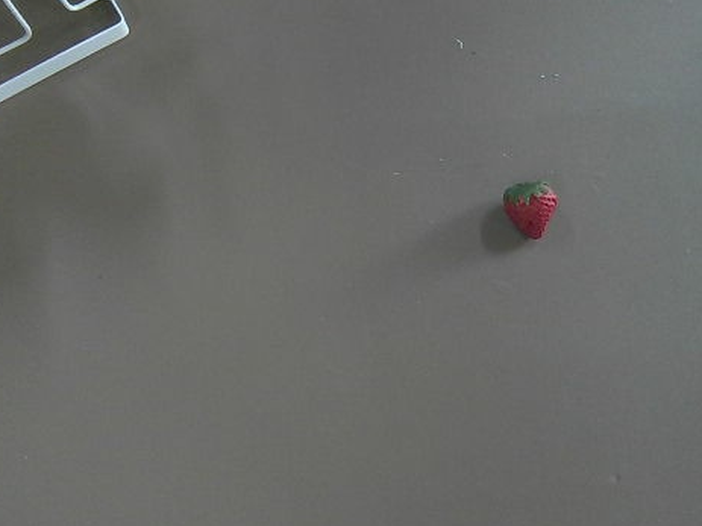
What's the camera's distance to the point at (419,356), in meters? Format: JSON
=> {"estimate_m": 0.439}
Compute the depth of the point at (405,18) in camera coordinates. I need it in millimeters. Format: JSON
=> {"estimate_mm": 495}
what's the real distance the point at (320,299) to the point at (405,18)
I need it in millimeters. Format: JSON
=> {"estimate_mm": 206}
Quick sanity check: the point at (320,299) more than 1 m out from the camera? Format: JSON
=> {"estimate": false}
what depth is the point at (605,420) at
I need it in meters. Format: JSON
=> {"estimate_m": 0.436}
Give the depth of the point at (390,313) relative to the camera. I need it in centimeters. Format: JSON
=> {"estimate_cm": 44.5}
